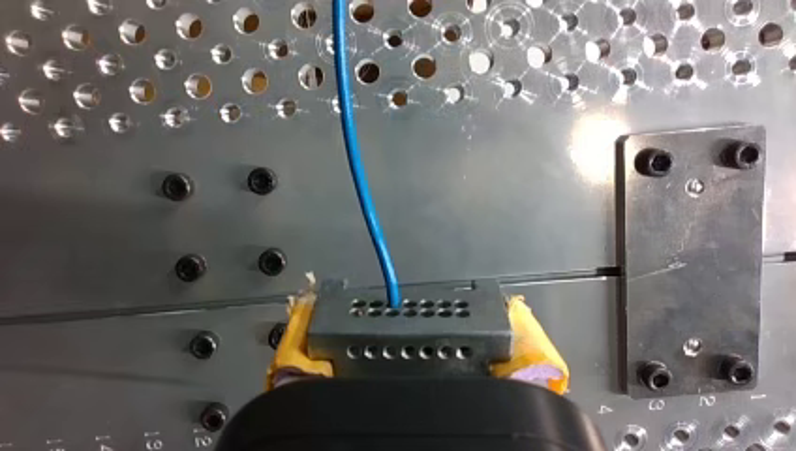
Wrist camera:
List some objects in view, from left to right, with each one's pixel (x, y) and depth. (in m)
1. black bolt: [179, 186], 0.204 m
2. black bolt: [190, 267], 0.210 m
3. black bolt: [201, 346], 0.218 m
4. black bolt: [213, 418], 0.224 m
5. black bolt: [261, 181], 0.204 m
6. black bolt: [273, 262], 0.211 m
7. black bolt: [275, 337], 0.217 m
8. black bolt: [656, 374], 0.213 m
9. black bolt: [656, 162], 0.200 m
10. dark metal plate: [691, 237], 0.206 m
11. black bolt: [738, 371], 0.213 m
12. black bolt: [738, 155], 0.196 m

